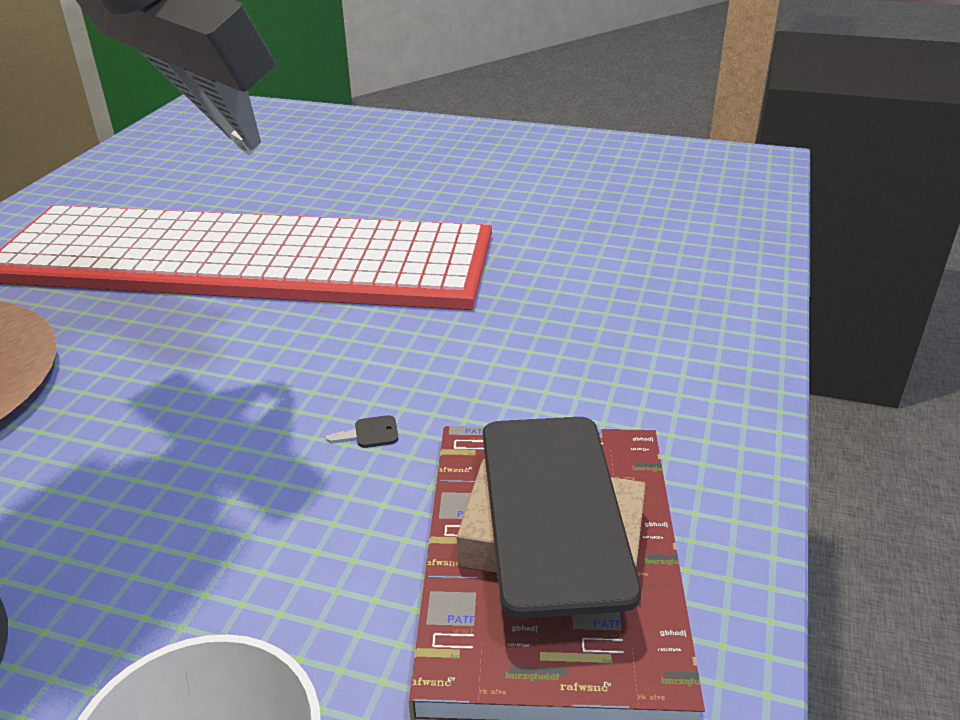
When the key at pixel <370, 432> and the keyboard at pixel <251, 256> are compared by distance to the camera, the closer is the key.
How much farther pixel <923, 487> is than pixel <315, 704> from the camera: 1.138 m.
Pixel <400, 507> sits 0.539 m from the camera.
The depth at pixel <424, 605> is 0.458 m.
